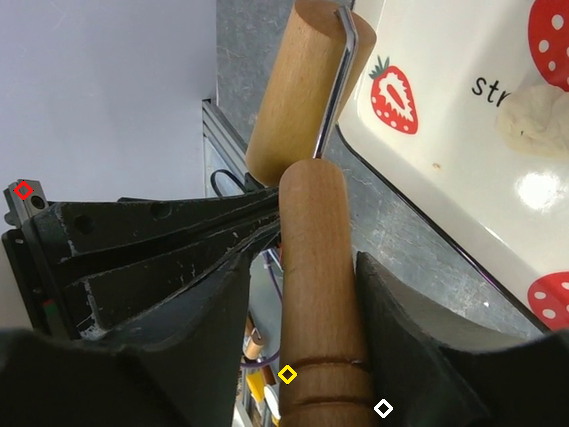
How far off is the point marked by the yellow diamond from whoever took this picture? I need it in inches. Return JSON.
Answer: {"result_in": 4.2}
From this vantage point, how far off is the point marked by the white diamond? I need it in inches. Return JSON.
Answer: {"result_in": 3.7}
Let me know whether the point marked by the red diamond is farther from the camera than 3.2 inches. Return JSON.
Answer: {"result": true}
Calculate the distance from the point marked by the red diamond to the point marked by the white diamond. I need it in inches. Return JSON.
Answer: {"result_in": 5.9}
